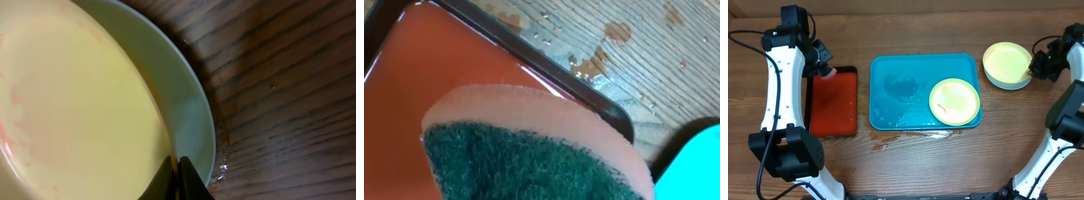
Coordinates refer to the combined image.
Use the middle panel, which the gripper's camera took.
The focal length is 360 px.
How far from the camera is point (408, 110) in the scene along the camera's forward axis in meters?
0.252

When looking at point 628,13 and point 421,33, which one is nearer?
point 421,33

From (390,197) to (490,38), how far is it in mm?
138

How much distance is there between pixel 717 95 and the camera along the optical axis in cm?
30.7

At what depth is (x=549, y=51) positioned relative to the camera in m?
0.277

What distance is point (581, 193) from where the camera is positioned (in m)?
0.076

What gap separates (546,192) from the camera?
7.6 cm

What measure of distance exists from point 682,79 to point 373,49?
23.4 centimetres

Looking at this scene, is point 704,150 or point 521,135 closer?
point 521,135

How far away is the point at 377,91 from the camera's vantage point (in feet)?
0.809

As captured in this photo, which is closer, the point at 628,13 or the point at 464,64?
the point at 464,64

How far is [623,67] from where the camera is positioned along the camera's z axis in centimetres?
28.9

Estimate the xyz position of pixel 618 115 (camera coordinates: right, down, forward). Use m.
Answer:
(0.051, 0.011, 0.252)

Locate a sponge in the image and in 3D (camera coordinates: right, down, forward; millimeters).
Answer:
(529,181), at (-3, 17, 76)

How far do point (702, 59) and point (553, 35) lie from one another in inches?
4.82

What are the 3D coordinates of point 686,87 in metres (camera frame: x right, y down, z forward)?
(0.114, -0.009, 0.301)

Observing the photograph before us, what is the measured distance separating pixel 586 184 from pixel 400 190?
0.218 meters

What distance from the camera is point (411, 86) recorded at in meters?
0.251
